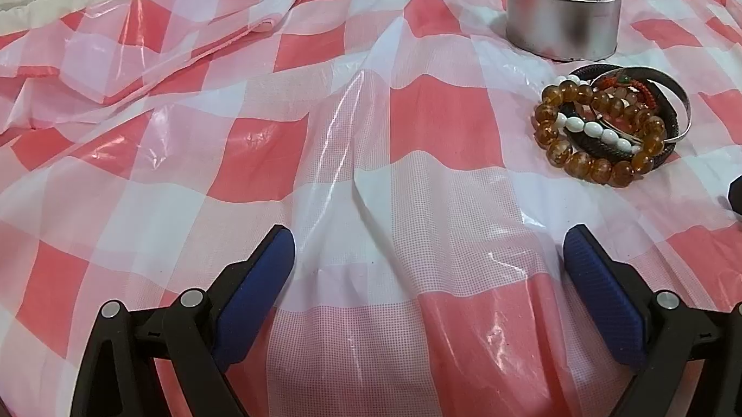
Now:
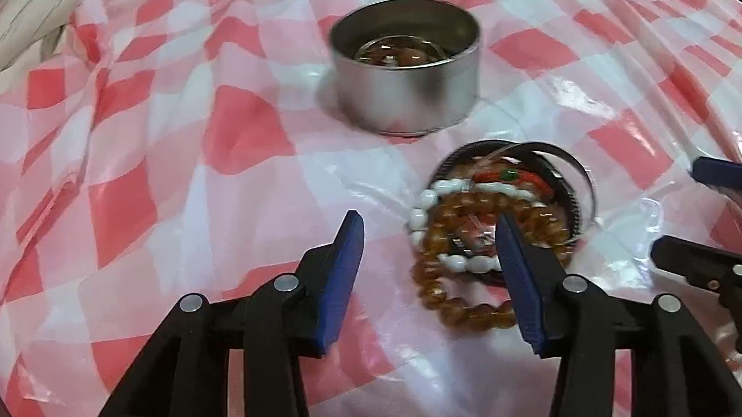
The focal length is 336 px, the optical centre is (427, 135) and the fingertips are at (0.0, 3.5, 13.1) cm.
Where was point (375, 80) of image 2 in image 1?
[536, 7]
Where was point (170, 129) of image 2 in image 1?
[370, 10]
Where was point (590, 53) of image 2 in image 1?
[713, 46]
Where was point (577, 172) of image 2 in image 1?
[680, 100]
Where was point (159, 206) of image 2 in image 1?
[348, 48]
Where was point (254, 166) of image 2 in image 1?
[435, 35]
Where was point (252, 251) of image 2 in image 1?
[424, 69]
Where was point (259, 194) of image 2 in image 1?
[436, 46]
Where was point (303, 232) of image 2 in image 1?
[464, 71]
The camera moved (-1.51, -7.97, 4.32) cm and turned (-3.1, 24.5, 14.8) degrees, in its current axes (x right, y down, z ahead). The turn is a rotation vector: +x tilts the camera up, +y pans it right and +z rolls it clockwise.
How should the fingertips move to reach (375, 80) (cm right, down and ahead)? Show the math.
Same point in image 1: (536, 7)
Lens distortion: too large to triangulate
Depth by eye ≈ 17.6 cm
Right of the camera = (x − centre x) × depth / focal length = (375 − 427) × 17.6 / 336 = -2.7 cm
Down from the camera = (y − centre y) × depth / focal length = (80 − 135) × 17.6 / 336 = -2.9 cm
Offset = (right, down, depth) − fingertips = (-2.7, -2.9, 17.6) − (0.0, 3.5, 13.1) = (-2.7, -6.4, 4.5) cm
Is that point where the fingertips would close? no
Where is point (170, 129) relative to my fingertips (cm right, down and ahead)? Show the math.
Same point in image 1: (370, 10)
Lens distortion: too large to triangulate
Depth by eye ≈ 15.5 cm
Right of the camera ≈ -15.1 cm
Down from the camera ≈ -0.3 cm
Offset = (right, down, depth) − fingertips = (-15.1, -0.3, 15.5) − (0.0, 3.5, 13.1) = (-15.1, -3.8, 2.4) cm
Is that point where the fingertips would close? no
